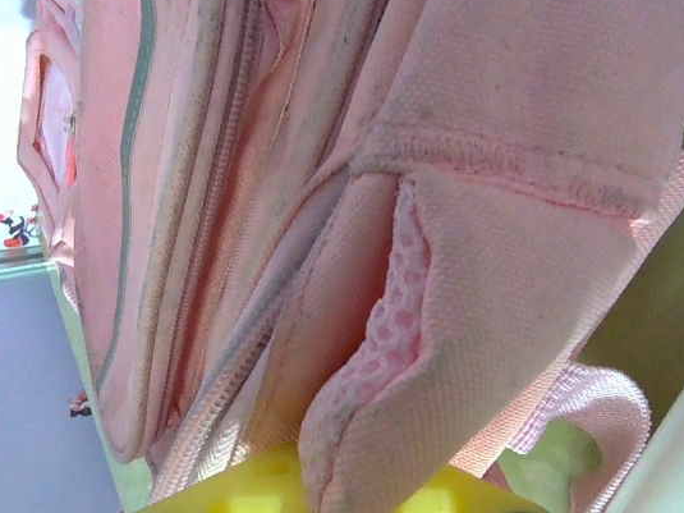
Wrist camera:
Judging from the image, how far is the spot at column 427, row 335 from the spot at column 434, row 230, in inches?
I'd say 0.6 in.

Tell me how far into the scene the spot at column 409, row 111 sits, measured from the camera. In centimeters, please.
7.4 cm.

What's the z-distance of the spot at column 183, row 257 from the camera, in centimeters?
I'd say 13.0 cm.

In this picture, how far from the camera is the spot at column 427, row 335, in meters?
That's 0.067 m.

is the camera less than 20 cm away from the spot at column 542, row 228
Yes.

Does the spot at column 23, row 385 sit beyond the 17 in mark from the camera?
Yes.

